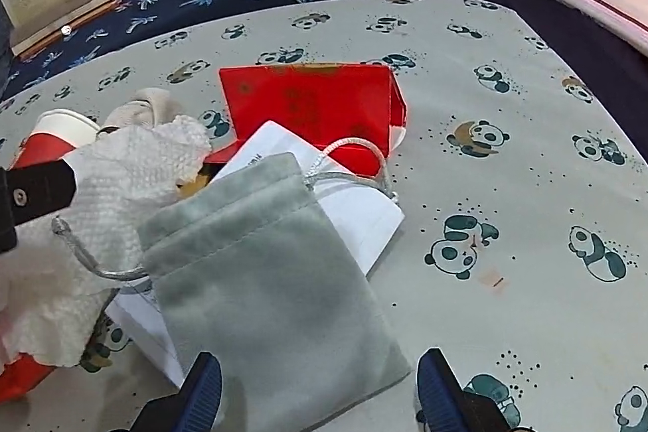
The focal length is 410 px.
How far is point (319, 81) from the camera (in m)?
0.187
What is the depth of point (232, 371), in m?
0.136
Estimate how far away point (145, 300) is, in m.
0.152
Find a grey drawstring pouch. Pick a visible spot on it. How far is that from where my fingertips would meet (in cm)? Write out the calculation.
Where the fingertips would meet: pixel (323, 372), depth ~ 12.9 cm
Grey drawstring pouch: pixel (255, 278), depth ~ 14.5 cm
Forward = object depth - fingertip depth = 14.5 - 12.9 = 1.6 cm
Right of the fingertips ~ -2.4 cm
Down from the fingertips ~ -3.0 cm
Total distance = sqrt(forward**2 + right**2 + down**2) = sqrt(1.6**2 + (-2.4)**2 + (-3.0)**2) = 4.2 cm
